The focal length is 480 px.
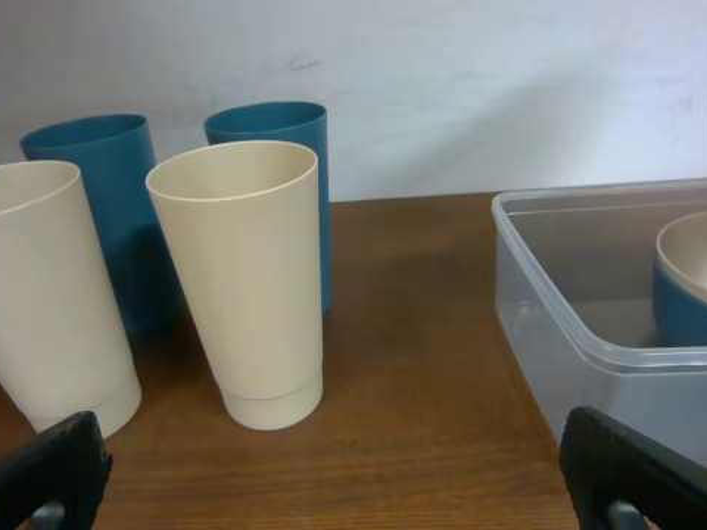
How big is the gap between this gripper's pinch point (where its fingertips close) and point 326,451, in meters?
0.21

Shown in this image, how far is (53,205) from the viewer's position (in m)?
0.23

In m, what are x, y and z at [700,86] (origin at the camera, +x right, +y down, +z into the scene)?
(0.403, -0.209, 0.563)

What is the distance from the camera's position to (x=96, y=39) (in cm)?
52.5

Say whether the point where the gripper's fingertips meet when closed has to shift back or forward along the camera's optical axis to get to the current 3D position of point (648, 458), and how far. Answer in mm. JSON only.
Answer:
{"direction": "back", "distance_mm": 23}

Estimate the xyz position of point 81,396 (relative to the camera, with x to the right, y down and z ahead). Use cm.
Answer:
(-16.6, 8.0, 28.5)

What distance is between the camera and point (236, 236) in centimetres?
22.2

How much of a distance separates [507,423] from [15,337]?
0.951 feet

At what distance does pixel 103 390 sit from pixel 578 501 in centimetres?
28.8

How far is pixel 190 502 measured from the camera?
26.7cm

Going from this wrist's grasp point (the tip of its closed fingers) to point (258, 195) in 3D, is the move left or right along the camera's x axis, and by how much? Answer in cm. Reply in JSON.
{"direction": "left", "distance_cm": 3.9}

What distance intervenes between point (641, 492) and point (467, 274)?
390 mm

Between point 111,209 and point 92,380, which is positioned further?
point 111,209

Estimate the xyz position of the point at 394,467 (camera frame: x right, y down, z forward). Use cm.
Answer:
(2.4, 11.9, 28.0)

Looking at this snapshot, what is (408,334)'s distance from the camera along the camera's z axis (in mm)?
384

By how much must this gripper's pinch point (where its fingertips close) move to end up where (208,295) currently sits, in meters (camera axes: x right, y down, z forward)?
(-0.071, -0.018, 0.150)

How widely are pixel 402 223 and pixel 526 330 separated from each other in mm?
259

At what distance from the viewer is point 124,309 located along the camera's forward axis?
0.39 meters

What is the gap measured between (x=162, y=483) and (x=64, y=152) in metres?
0.23

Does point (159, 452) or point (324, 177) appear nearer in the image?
point (159, 452)

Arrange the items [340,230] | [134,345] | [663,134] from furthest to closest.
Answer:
[663,134] > [340,230] > [134,345]

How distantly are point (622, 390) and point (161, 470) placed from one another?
25.9 centimetres

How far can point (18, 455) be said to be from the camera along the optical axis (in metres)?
0.07

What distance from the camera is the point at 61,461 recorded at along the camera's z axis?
0.08m

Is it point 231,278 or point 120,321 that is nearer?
point 231,278

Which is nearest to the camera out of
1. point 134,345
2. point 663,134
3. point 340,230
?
point 134,345

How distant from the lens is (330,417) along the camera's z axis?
0.32m
